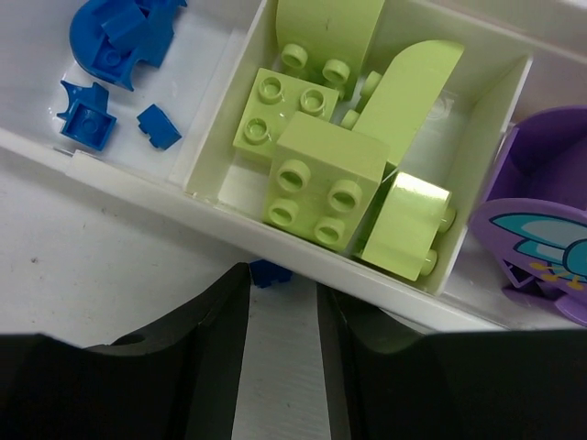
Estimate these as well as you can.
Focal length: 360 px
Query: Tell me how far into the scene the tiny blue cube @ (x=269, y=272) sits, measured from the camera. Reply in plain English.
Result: Close to 14.7 cm.
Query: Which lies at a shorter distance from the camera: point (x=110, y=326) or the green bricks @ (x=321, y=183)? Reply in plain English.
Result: The green bricks @ (x=321, y=183), I think.
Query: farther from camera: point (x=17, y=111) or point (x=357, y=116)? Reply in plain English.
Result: Probably point (x=17, y=111).
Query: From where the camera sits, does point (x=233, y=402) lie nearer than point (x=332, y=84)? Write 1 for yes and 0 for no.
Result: 1
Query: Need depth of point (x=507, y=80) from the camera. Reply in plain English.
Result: It's 11.9 cm away.
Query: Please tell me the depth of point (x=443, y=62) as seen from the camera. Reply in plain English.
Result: About 11.8 cm.
